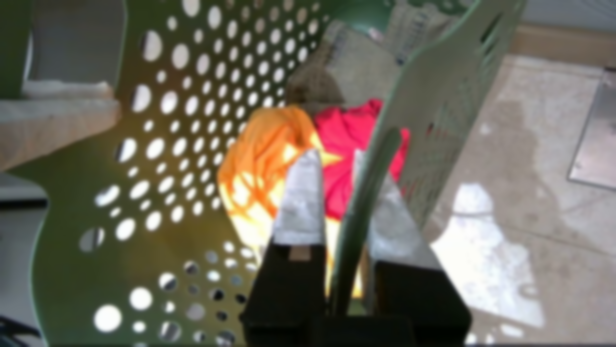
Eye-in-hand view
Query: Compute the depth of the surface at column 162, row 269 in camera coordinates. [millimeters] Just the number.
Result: 251
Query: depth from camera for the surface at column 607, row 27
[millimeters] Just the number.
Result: 531
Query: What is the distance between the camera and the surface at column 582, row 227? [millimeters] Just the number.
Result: 654
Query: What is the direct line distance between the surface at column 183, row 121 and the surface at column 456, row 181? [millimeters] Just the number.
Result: 661
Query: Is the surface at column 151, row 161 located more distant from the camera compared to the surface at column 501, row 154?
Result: Nope.
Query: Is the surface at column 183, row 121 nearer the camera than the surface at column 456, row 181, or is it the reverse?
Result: surface at column 183, row 121
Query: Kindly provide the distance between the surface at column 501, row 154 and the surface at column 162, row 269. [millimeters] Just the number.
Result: 722
